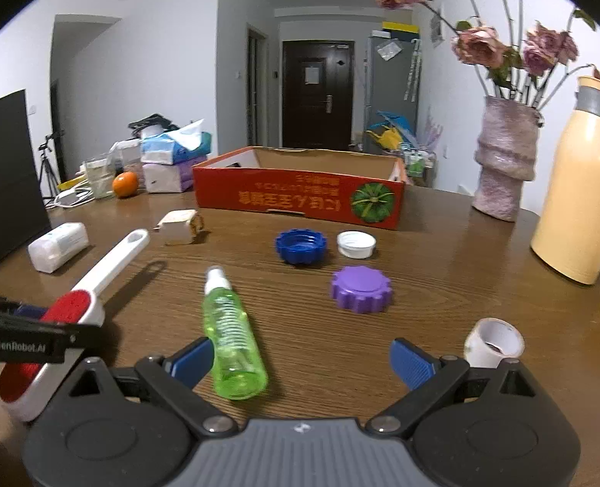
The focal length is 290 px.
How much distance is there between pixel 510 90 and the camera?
36.7 centimetres

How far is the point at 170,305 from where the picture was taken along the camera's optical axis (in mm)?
237

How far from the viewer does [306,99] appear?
4309 mm

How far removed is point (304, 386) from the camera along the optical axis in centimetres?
16.8

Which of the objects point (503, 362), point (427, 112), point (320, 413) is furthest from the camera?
point (427, 112)

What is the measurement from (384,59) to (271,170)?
2.858m

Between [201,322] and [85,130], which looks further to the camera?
[85,130]

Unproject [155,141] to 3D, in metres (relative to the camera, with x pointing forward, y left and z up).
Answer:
(0.514, 0.298, 0.219)

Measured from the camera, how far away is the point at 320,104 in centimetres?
430.9

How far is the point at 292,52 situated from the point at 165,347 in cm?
498.9

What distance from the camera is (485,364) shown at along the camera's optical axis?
16.0cm

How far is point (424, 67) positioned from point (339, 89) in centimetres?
219.0

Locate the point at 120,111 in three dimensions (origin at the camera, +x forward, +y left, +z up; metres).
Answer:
(2.622, 2.092, 1.614)

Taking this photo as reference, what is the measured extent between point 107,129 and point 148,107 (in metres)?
0.717

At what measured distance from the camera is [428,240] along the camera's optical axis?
14.37 inches

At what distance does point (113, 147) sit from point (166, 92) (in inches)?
100.45

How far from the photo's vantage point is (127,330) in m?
0.205

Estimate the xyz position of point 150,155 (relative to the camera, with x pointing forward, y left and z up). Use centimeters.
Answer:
(52.9, 31.4, 19.3)

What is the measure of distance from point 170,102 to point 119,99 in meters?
0.794

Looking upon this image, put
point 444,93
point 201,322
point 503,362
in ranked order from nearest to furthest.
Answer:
point 503,362
point 201,322
point 444,93

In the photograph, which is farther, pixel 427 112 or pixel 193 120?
pixel 193 120

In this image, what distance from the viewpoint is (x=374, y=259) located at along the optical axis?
1.030ft

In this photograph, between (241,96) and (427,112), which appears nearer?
(427,112)
